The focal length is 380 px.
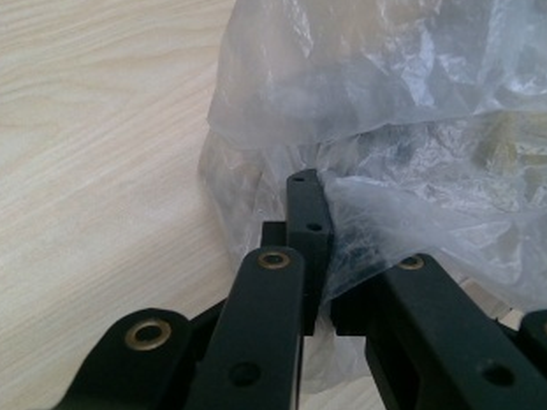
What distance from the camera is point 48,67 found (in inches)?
7.67

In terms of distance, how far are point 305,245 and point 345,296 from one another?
0.014 meters

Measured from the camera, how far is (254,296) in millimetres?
66

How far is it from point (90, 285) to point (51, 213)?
0.121ft

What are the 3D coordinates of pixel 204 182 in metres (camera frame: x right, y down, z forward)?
(-0.033, -0.011, 0.187)

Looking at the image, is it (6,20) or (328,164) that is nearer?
(328,164)

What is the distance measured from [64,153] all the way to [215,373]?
6.46 inches

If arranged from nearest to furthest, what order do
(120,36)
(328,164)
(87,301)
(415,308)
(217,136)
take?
(415,308)
(328,164)
(87,301)
(217,136)
(120,36)

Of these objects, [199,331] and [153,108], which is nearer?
[199,331]

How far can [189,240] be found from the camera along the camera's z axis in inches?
6.95

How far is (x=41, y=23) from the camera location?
0.203 metres

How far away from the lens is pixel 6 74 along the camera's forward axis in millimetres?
190

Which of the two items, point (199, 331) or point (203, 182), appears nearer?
point (199, 331)

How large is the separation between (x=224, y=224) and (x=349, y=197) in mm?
94

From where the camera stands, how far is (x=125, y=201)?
17.8 cm

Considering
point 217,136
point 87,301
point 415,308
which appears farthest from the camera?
point 217,136

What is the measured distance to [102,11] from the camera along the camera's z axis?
21.3 centimetres

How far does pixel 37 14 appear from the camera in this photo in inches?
8.06

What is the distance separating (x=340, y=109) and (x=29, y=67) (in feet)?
0.537

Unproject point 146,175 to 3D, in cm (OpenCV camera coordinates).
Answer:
(-6.0, -1.4, 18.4)

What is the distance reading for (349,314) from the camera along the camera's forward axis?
0.270 ft

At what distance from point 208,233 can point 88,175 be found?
61mm

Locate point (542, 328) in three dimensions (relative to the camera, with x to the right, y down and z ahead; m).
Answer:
(0.043, 0.020, 0.058)
